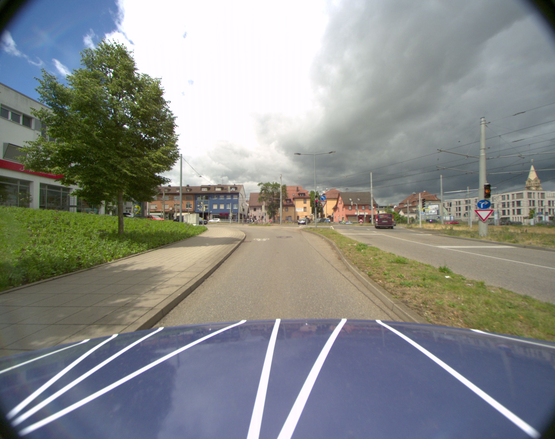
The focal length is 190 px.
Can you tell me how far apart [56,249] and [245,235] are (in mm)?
11595

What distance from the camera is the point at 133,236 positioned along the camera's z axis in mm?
10128

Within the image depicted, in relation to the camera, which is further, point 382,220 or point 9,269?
point 382,220

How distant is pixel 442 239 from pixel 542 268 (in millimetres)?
7227

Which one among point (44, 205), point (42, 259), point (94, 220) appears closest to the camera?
point (42, 259)

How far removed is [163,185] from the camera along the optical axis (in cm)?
1069

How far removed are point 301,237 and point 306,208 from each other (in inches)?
1932

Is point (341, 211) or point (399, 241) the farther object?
point (341, 211)

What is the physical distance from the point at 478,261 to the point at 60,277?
1244cm

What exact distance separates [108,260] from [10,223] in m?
8.33

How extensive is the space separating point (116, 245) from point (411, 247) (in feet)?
43.1

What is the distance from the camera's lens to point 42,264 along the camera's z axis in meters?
5.21

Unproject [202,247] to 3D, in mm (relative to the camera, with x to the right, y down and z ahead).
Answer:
(-3835, 1292, 9776)

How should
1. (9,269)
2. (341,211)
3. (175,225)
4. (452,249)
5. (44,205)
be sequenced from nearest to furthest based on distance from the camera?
1. (9,269)
2. (452,249)
3. (175,225)
4. (44,205)
5. (341,211)

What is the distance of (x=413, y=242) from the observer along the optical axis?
11.6 m

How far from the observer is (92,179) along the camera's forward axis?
7887 mm

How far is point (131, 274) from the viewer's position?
210 inches

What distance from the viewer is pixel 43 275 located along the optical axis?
15.3 ft

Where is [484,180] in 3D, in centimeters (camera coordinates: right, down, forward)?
(1925, -388, 1823)

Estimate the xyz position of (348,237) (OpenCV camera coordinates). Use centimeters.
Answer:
(505, 117, 1403)

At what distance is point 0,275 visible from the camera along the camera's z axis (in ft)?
14.7

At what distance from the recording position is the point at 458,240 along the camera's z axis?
1199 centimetres

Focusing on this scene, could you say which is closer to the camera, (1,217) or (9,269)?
(9,269)
